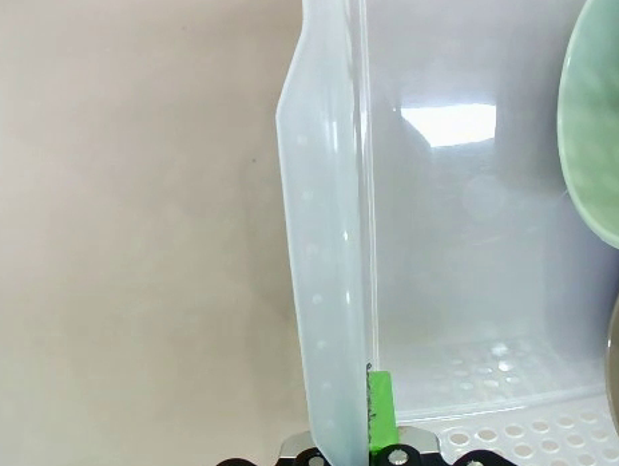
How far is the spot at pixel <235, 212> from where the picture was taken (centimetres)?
It's 17.8 cm away.
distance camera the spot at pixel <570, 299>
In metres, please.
0.183 m, roughly.
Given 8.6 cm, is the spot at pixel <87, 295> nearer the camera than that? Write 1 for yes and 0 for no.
0
